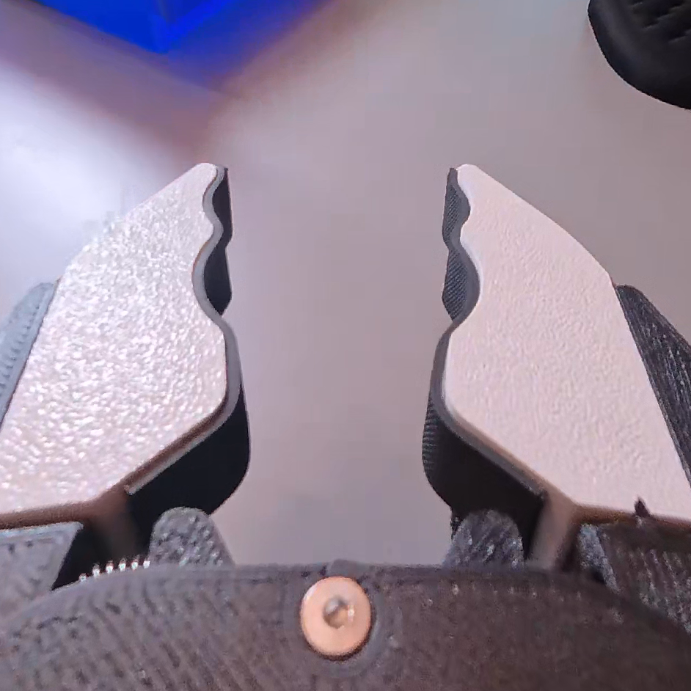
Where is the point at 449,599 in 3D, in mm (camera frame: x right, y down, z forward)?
(9, 20, 58)

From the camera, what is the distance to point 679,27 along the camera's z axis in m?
0.274

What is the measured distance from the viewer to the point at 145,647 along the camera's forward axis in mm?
55

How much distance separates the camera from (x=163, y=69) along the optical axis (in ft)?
0.900

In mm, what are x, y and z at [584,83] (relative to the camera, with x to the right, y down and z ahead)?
(121, -136, 278)

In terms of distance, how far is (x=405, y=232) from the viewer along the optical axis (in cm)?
22.8

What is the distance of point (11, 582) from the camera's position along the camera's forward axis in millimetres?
62

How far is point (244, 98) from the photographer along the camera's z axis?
10.47 inches

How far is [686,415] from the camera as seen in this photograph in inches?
3.01

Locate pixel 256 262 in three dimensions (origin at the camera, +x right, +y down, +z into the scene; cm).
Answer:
(-3.4, -3.5, 22.0)

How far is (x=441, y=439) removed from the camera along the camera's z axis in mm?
77

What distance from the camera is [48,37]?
285mm
